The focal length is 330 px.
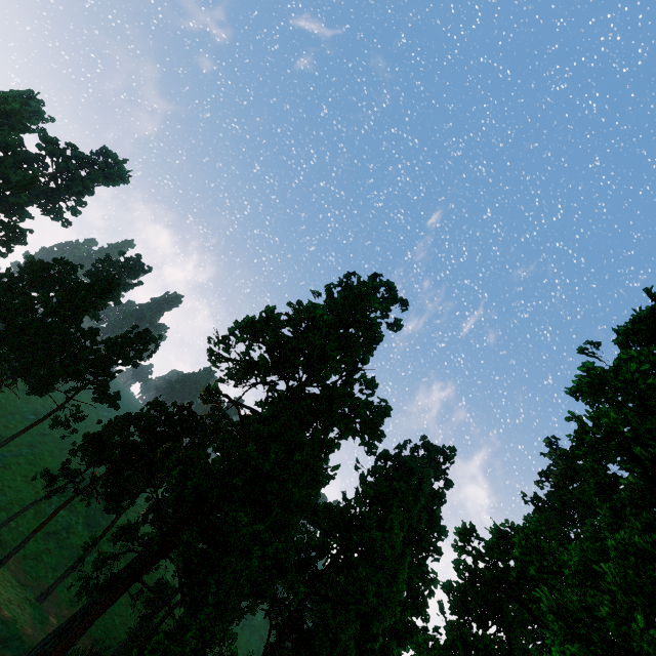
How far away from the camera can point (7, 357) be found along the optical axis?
52.6 metres

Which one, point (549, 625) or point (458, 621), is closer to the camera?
point (549, 625)

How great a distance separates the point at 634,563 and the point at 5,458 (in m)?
78.3

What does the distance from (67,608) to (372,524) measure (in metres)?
48.1

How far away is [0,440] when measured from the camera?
59156 millimetres

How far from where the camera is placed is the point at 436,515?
37062 millimetres

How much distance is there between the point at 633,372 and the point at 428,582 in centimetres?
3617

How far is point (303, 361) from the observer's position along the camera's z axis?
3878 centimetres

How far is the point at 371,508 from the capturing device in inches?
885

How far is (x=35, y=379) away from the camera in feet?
170

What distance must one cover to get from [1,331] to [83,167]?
152 ft

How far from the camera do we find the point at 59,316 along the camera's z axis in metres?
53.3

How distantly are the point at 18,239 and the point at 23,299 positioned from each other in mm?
17690

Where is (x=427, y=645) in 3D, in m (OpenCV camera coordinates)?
(4.50, 14.27, 14.76)

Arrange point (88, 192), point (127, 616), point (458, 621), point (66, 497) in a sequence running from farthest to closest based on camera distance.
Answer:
point (88, 192) > point (66, 497) > point (127, 616) > point (458, 621)

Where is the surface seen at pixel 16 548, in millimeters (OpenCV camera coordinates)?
(-28987, 20582, 30562)

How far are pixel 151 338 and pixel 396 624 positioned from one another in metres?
53.1

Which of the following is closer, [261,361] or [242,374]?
[261,361]

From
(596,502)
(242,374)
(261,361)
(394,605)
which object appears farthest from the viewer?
(596,502)

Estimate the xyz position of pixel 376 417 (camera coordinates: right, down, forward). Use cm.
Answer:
(479, 882, 3225)

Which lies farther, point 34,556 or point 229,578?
point 34,556

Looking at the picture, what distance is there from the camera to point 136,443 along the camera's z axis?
40.3m

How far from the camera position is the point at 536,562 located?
448 inches
